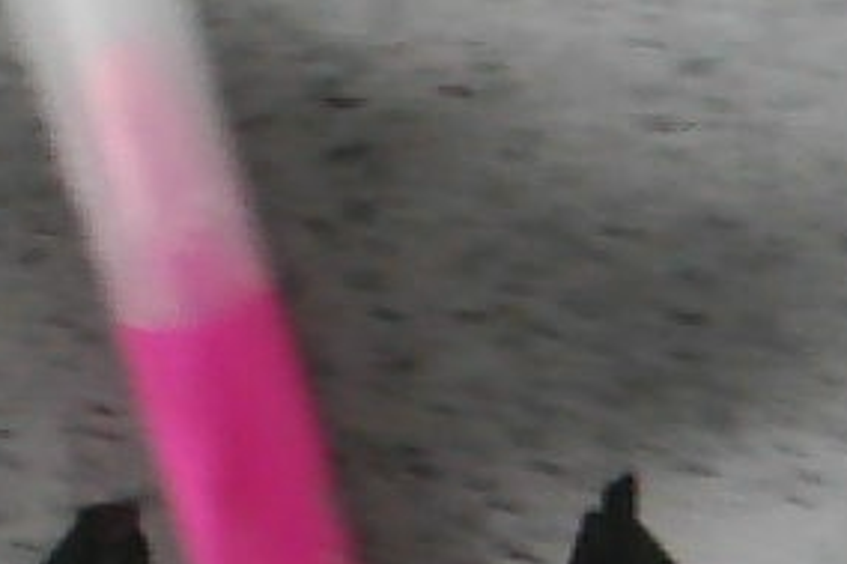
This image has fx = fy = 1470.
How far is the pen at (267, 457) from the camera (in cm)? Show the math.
True size ~ 1.6 cm
Edge pixels: (165, 490), (324, 440)
Size in the image = sqrt((324 - 165)**2 + (490 - 440)**2) = 167 px
Depth = focal length * true size / size in the image = 1470 * 1.6 / 167 = 14.1 cm
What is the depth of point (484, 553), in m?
0.158
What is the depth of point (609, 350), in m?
0.159
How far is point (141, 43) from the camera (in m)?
0.137
